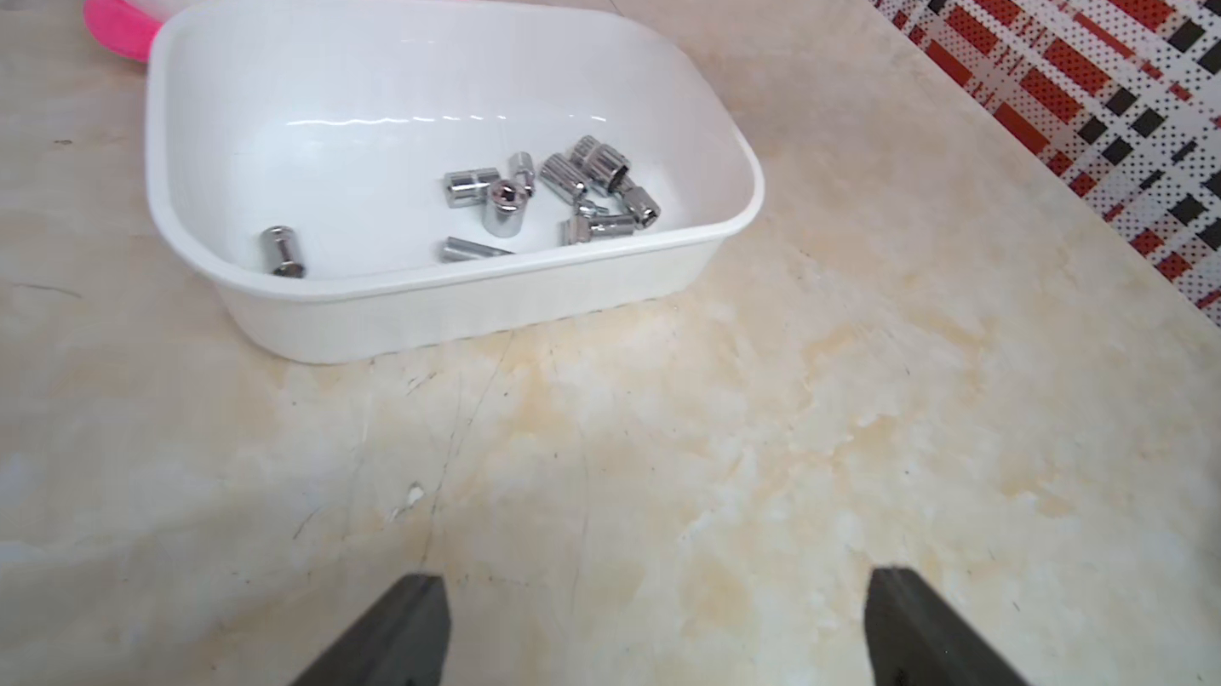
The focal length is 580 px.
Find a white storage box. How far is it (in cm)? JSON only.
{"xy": [319, 99], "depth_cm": 29.0}
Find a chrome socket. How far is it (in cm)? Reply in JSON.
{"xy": [274, 237], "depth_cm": 24.2}
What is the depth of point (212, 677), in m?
0.168
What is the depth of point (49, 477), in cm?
18.4
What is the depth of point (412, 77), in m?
0.306
